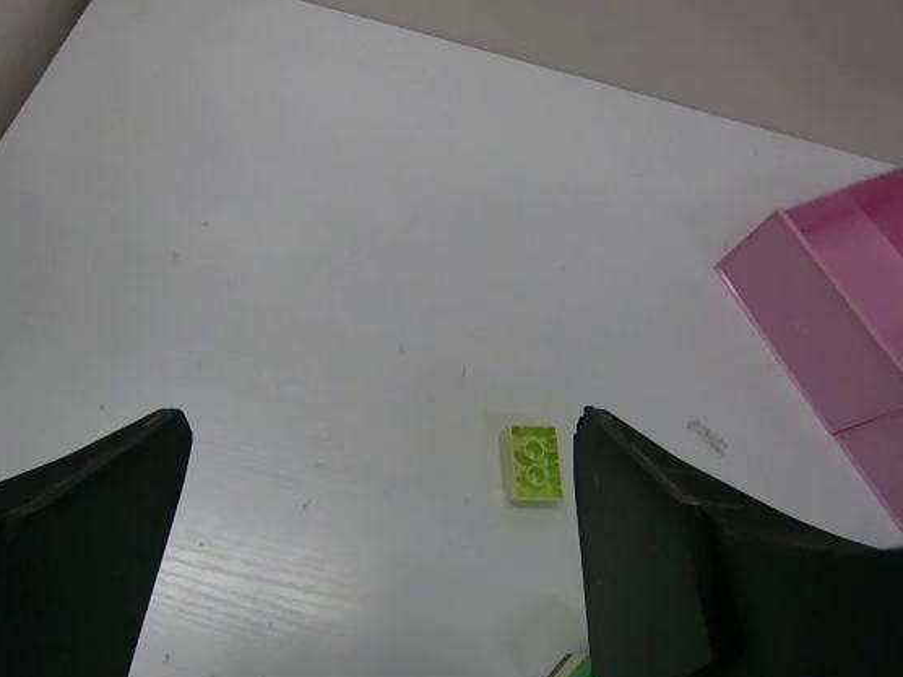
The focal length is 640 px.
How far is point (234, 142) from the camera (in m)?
0.488
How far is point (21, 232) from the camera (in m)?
0.435
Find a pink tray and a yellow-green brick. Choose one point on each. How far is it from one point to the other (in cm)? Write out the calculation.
Pink tray: pixel (838, 320), depth ≈ 41.8 cm
Yellow-green brick: pixel (533, 463), depth ≈ 39.5 cm
Gap across the image ≈ 22.7 cm
Depth gap = 41.8 - 39.5 = 2.3 cm
Distance = sqrt(gap across the image^2 + depth gap^2) = sqrt(22.7^2 + 2.3^2) = 22.8 cm
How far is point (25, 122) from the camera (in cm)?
47.4
